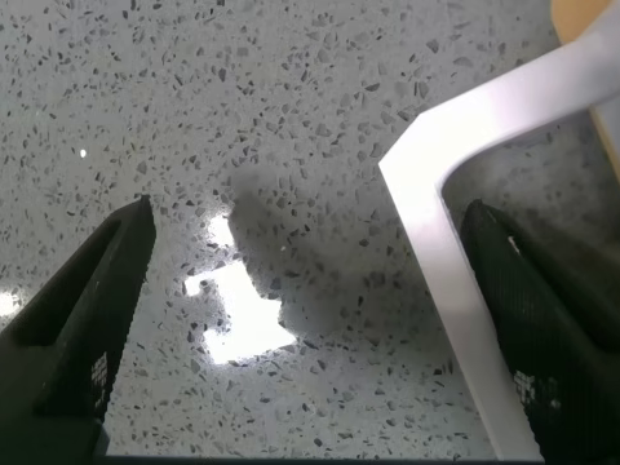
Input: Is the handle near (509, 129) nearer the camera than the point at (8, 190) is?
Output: yes
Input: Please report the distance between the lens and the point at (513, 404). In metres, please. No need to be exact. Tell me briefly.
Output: Close to 0.11 metres.
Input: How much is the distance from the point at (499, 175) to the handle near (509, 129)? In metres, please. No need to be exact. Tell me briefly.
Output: It's about 0.04 metres.
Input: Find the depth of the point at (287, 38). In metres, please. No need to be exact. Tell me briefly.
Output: Roughly 0.15 metres from the viewpoint.
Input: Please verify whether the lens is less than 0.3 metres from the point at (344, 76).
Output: yes
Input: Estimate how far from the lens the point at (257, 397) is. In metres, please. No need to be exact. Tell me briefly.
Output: Estimated at 0.16 metres.
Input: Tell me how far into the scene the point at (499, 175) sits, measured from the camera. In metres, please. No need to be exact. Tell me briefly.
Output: Roughly 0.14 metres from the viewpoint.
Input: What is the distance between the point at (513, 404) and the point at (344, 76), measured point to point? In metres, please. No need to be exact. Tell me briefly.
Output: Roughly 0.11 metres.
